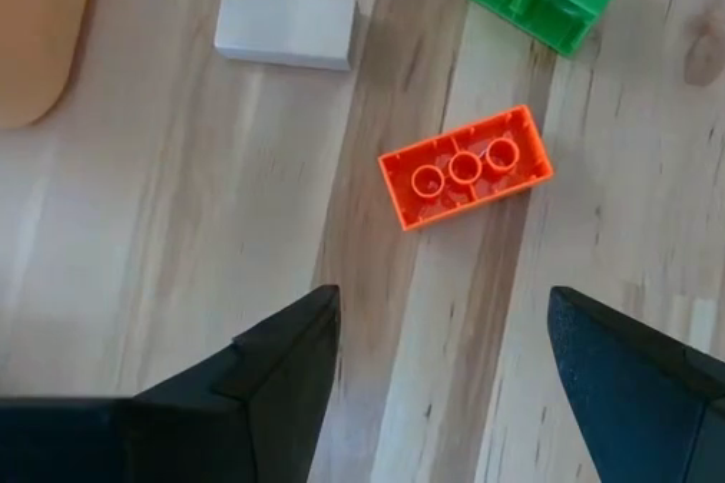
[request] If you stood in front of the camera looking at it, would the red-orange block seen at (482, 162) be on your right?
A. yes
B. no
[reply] B.
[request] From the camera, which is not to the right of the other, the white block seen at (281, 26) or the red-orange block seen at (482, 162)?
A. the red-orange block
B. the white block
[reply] B.
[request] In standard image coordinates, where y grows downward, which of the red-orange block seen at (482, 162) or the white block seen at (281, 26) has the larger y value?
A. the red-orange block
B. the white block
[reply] A.
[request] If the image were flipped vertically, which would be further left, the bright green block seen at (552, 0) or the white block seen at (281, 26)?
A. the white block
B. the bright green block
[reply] A.
